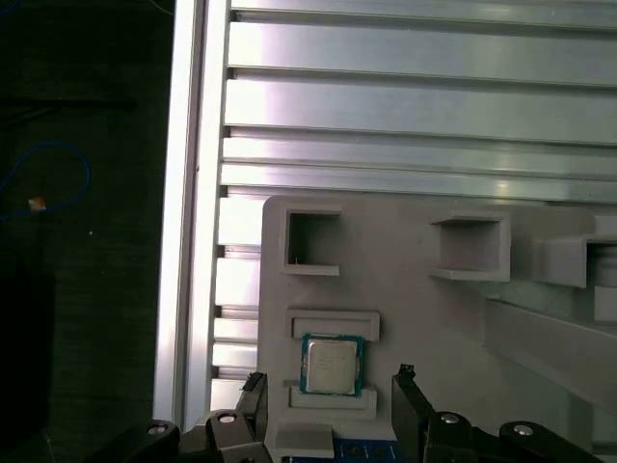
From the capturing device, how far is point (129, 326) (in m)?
1.108

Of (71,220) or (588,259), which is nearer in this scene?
(588,259)

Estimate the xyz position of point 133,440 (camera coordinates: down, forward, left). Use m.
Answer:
(0.052, 0.097, 0.044)

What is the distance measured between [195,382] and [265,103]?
0.192 meters

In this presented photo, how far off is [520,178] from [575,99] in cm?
6.6

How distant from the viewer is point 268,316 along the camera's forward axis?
247 millimetres

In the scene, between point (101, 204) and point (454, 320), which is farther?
point (101, 204)

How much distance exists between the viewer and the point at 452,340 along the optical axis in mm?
245

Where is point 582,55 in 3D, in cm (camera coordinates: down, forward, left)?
(-12.3, 25.6, -18.7)

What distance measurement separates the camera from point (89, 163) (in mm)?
1123

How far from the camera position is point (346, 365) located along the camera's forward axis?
23.1cm

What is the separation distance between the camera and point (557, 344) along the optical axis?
0.563 feet

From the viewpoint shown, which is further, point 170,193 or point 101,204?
point 101,204

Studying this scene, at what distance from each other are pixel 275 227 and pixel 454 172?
0.413 feet

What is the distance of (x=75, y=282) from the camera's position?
43.81 inches

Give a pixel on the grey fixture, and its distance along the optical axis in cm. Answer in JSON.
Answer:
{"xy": [415, 309], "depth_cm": 24.6}

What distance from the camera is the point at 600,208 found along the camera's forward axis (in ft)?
0.838

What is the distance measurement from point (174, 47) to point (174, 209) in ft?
0.362
